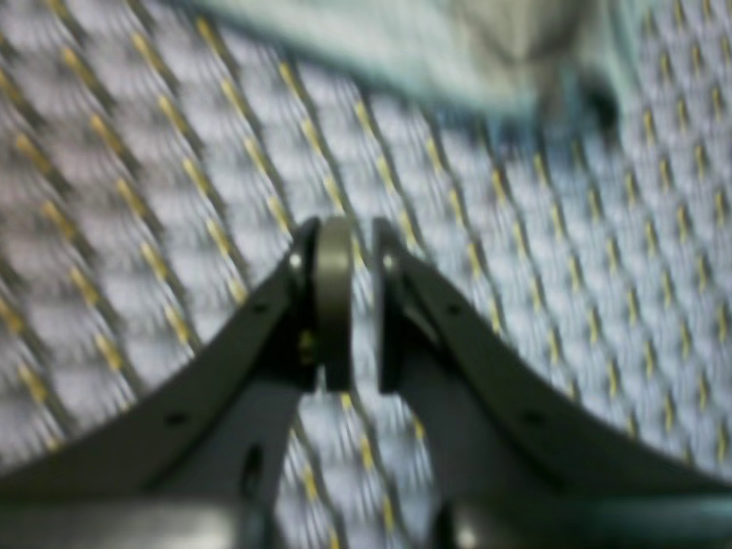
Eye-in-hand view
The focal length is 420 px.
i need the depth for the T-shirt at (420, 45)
Approx. 20.8 cm.
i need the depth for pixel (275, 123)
Approx. 19.2 cm.
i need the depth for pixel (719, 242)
Approx. 25.4 cm.
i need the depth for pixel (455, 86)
Approx. 21.0 cm.
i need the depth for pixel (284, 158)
Approx. 19.2 cm.
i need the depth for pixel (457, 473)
Approx. 7.4 cm.
